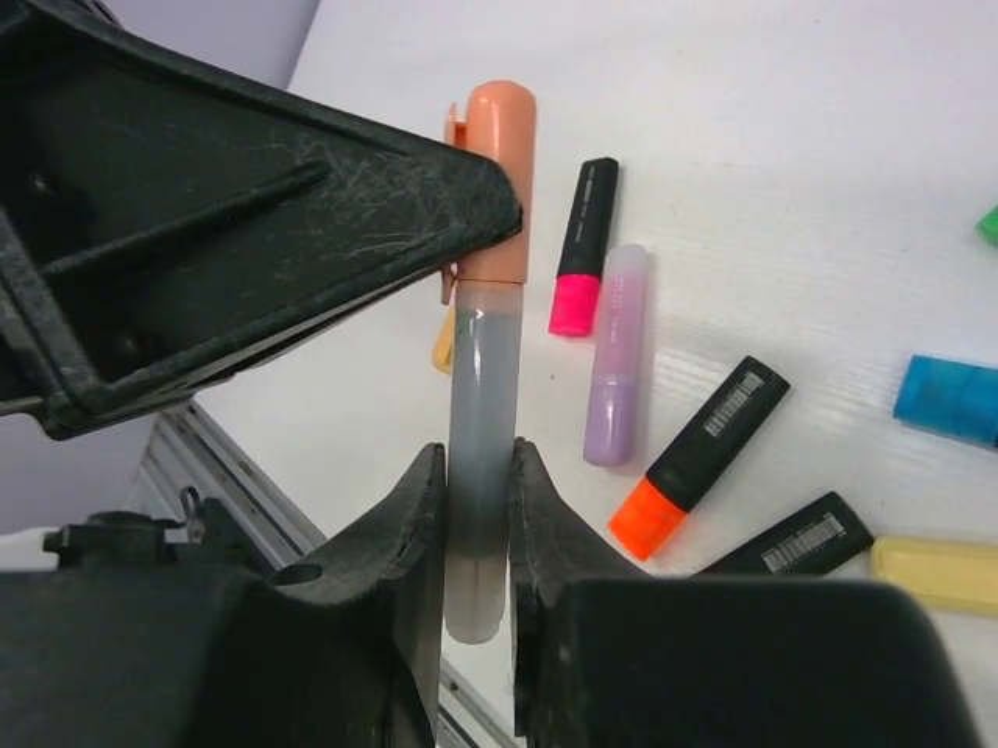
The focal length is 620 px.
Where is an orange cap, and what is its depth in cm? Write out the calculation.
Pixel: (646, 521)
Opposite edges: (623, 543), (665, 497)
Size in pixels = sqrt((665 - 623)^2 + (543 - 497)^2) = 62 px
Real size ≈ 3.0 cm
Depth = focal length * real size / size in pixels = 620 * 3.0 / 62 = 30.0 cm
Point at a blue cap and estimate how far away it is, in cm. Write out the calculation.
Pixel: (947, 398)
Opposite edges: (944, 434), (961, 363)
Size in pixels = sqrt((961 - 944)^2 + (434 - 363)^2) = 73 px
Real size ≈ 2.6 cm
Depth = focal length * real size / size in pixels = 620 * 2.6 / 73 = 22.1 cm
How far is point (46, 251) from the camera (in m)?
0.102
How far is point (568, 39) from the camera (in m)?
0.406
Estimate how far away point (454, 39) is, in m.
0.494
